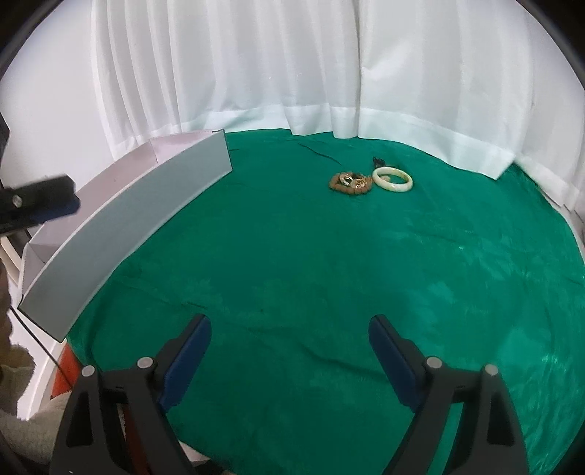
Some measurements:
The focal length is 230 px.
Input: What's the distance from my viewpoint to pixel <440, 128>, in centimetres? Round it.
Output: 40cm
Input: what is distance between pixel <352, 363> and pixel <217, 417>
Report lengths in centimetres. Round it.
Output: 13cm
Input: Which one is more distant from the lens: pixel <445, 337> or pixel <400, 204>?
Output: Pixel <400, 204>
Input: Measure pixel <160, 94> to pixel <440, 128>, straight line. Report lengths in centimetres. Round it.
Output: 99cm
